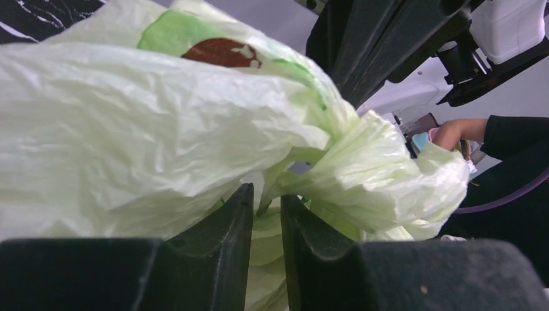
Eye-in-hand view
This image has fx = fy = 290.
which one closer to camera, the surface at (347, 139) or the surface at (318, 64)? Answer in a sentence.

The nearer one is the surface at (347, 139).

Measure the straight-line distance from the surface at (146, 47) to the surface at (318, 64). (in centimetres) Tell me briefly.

Somewhere around 9.0 centimetres.

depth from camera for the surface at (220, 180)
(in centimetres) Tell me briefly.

Estimated at 10.4 centimetres.

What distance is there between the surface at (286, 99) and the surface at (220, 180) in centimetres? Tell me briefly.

About 3.8 centimetres.

